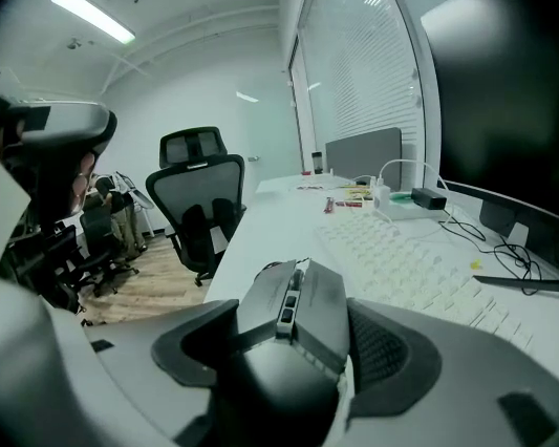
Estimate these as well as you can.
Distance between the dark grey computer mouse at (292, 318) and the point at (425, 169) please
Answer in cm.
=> ~58.9 cm.
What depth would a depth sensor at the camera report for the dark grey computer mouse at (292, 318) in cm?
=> ~7.1 cm.
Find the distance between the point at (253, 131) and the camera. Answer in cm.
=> ~229.2 cm.
